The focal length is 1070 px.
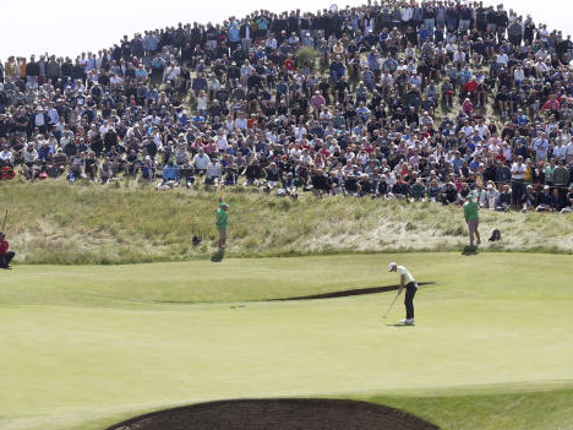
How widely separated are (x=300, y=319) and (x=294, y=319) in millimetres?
162

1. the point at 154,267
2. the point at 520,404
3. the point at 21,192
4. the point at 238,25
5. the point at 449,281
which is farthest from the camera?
the point at 238,25

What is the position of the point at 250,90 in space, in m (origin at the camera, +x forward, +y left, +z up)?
(56.17, 1.90, 6.60)

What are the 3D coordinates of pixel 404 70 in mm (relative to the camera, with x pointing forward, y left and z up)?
(55659, -6206, 7589)

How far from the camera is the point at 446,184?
4491 centimetres

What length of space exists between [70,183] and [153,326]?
25.6 metres

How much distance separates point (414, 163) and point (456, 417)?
1199 inches

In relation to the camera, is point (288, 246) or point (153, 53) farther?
point (153, 53)

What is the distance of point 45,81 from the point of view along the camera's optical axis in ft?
197

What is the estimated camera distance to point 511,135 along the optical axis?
156ft

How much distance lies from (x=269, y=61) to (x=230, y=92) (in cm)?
338

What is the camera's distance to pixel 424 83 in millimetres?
56186

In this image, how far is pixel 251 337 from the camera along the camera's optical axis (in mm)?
25098

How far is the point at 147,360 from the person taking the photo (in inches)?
875

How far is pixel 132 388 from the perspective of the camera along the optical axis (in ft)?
64.2

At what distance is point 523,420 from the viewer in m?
16.1

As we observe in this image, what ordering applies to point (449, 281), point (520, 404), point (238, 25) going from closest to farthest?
point (520, 404) → point (449, 281) → point (238, 25)

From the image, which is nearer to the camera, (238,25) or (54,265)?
(54,265)

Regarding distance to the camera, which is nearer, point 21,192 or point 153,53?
point 21,192

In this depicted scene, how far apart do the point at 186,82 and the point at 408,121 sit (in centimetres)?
1402

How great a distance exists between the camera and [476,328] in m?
25.5

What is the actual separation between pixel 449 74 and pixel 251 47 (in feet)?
38.7

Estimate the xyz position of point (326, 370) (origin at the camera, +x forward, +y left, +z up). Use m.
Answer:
(20.77, -0.78, -3.01)
